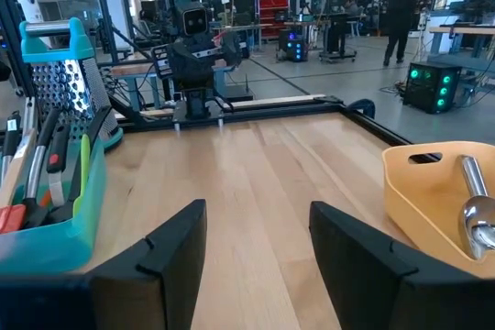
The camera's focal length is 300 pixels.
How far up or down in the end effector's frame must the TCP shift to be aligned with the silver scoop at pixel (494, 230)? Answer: down 10.5 cm
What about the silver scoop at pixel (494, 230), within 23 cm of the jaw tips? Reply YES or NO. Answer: NO
